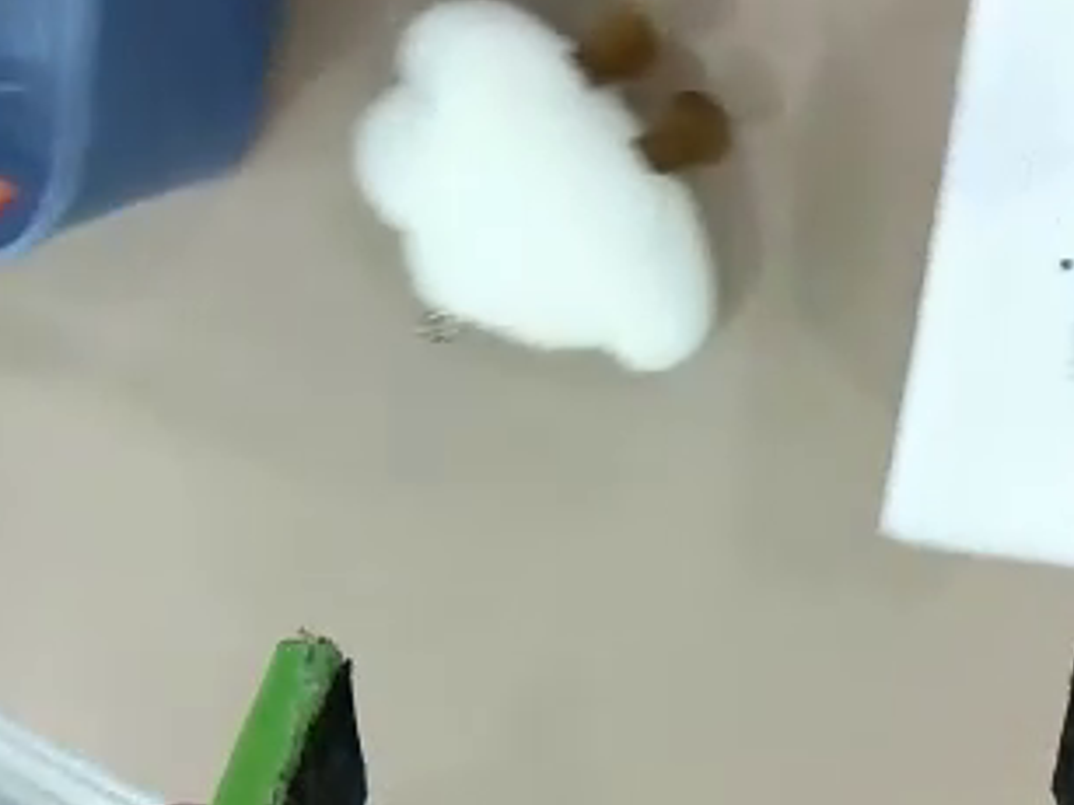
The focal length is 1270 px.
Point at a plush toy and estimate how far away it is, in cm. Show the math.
Pixel: (540, 208)
Opposite edges: (525, 346), (552, 28)
Size in the image = sqrt((552 - 525)^2 + (346 - 28)^2) = 319 px
Real size: about 8.0 cm
Depth = focal length * real size / size in the image = 1270 * 8.0 / 319 = 31.8 cm
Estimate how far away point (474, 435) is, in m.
0.369
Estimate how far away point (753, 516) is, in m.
0.349
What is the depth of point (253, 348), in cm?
38.6
